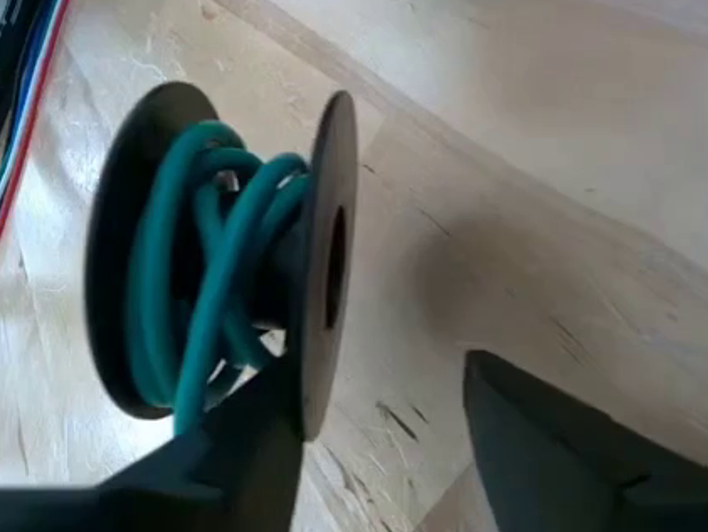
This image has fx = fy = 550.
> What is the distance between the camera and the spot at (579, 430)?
70 mm
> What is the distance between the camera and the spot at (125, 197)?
92 mm
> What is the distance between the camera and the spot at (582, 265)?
112 mm
